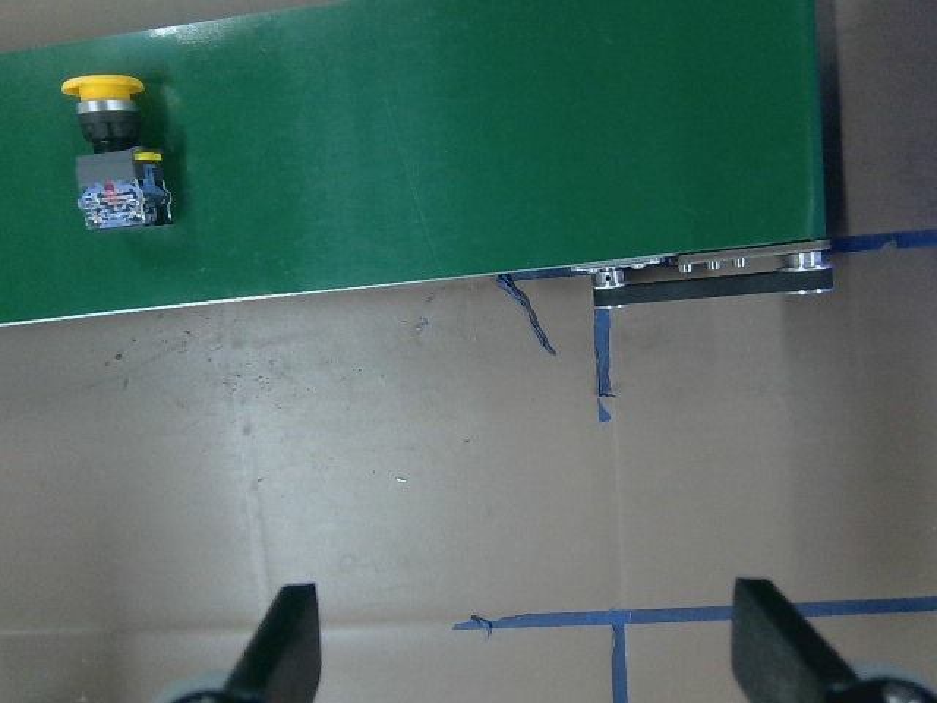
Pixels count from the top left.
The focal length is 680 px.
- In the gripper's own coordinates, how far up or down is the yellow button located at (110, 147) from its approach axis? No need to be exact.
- up: 14 cm
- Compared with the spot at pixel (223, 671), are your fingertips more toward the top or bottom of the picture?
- top
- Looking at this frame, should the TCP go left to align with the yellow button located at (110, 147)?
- yes
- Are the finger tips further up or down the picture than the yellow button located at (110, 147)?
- down
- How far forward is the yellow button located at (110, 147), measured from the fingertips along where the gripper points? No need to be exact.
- roughly 22 cm
